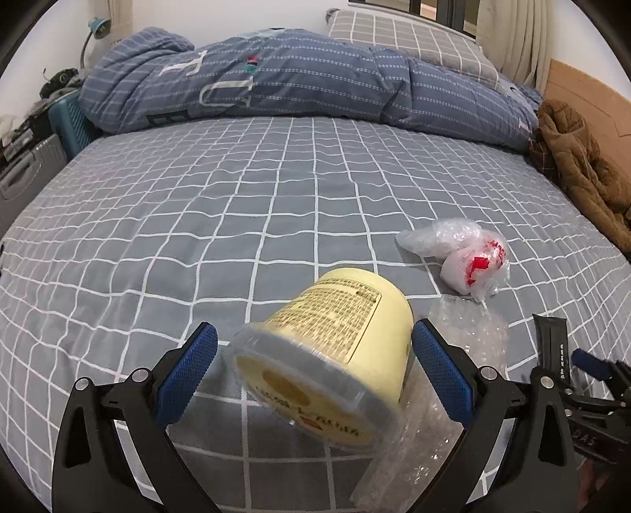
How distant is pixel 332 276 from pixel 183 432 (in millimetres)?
129

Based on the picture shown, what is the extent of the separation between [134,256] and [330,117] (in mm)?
549

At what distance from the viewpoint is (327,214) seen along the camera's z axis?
0.251m

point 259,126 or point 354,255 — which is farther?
point 259,126

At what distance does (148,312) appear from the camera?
0.153m

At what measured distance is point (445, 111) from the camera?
0.491 m

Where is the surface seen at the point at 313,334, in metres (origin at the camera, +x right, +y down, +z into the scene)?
(0.000, 0.026, 0.081)

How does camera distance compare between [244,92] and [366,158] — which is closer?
[366,158]

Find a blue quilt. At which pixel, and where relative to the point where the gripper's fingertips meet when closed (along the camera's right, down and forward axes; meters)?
(276,75), offset (-0.087, -0.469, 0.319)

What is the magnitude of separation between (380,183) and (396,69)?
1.328 ft

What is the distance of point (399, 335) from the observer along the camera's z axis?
96 mm

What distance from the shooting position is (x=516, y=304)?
0.173 m

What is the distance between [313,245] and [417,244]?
0.301ft

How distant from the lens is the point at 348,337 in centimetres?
8.1

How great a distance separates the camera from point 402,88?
0.466 metres

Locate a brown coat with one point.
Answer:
(584, 166)

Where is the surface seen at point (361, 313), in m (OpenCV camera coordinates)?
(0.019, 0.021, 0.092)

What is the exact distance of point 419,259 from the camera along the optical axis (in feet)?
0.678

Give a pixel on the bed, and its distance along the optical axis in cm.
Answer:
(221, 205), 25.6 cm

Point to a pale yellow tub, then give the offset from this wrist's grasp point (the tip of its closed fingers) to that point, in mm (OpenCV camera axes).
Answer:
[335,347], offset (8, -6, -55)
